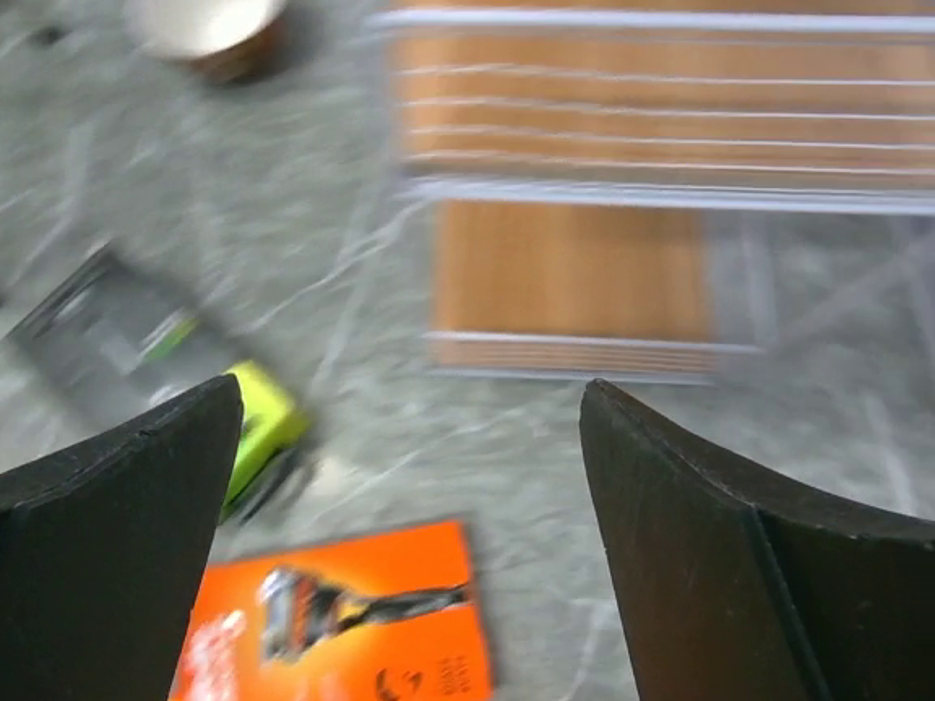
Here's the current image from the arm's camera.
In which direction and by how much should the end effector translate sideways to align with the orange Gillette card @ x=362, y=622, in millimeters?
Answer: 33 millimetres left
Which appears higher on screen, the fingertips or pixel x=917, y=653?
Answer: the fingertips
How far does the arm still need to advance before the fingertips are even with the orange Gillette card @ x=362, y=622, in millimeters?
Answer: 19 millimetres
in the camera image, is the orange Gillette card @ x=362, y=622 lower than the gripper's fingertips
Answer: yes
